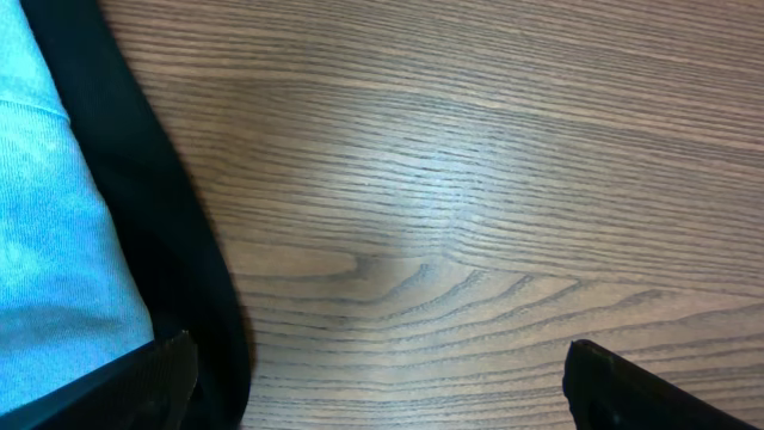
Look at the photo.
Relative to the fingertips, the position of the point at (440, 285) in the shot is higher.
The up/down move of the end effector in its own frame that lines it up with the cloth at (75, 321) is 4 centimetres down.
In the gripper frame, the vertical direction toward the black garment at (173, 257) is down.
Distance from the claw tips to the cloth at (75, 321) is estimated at 14 centimetres.
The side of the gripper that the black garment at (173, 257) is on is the left.
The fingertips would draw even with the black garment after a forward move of 9 centimetres.
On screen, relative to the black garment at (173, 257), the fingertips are lower.
